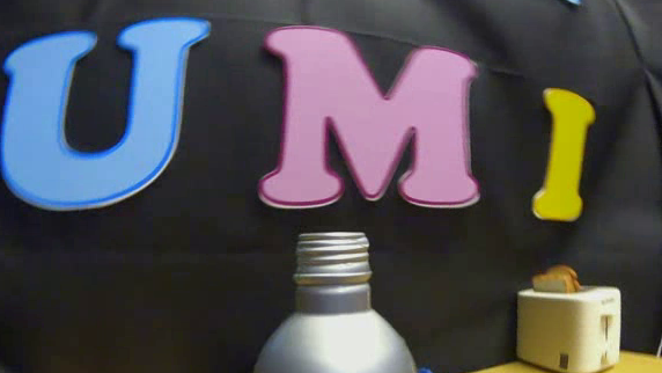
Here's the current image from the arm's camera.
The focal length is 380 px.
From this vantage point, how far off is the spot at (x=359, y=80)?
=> 18.1 inches
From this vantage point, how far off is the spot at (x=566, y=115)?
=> 22.9 inches
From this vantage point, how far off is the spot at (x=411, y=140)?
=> 18.8 inches
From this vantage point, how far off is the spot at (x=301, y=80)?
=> 17.3 inches
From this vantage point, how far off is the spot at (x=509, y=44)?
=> 22.0 inches
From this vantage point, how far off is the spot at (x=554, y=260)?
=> 21.9 inches
